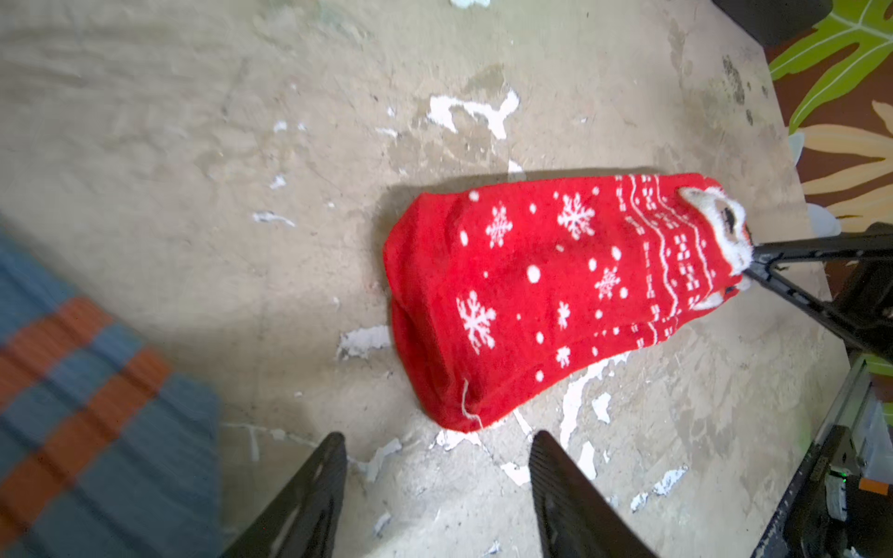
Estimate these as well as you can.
gripper advance to level with the red snowflake sock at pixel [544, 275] (inches): 2.5
L/R of the red snowflake sock w.r.t. gripper: right
Wrist-cam up/down from the gripper's centerline toward the red snowflake sock: up
